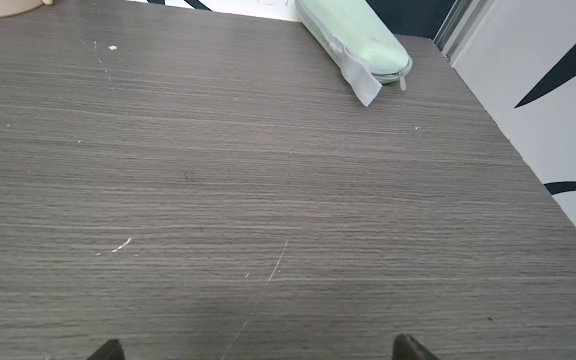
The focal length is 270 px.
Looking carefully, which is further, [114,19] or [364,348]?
[114,19]

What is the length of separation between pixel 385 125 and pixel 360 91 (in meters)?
0.04

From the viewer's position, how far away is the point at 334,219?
0.19m

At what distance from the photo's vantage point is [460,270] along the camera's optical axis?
0.19 m

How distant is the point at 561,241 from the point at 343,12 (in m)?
0.28

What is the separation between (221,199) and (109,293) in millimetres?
80

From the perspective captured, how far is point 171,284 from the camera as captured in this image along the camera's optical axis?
144mm

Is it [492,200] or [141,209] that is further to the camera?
[492,200]

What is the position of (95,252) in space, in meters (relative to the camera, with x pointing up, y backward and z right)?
(-0.038, -0.147, -0.109)

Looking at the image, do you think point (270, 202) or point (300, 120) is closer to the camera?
point (270, 202)

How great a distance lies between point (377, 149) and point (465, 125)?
4.70 inches

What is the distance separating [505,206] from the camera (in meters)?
0.24

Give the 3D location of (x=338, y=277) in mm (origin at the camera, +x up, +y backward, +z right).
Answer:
(-55, -166, 30)

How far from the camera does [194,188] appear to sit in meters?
0.18

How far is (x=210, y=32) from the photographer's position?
325 mm

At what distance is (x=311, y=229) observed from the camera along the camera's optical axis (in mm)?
182

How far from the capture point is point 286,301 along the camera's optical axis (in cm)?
15.2

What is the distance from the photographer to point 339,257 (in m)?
0.17

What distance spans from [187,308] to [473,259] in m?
0.19

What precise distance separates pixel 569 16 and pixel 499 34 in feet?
0.23

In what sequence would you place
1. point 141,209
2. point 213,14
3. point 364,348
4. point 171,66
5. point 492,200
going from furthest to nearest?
point 213,14 → point 171,66 → point 492,200 → point 141,209 → point 364,348

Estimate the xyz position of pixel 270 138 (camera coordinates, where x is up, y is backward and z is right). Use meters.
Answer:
(0.032, -0.226, -0.016)

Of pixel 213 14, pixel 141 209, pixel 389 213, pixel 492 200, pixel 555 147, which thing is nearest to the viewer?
pixel 141 209
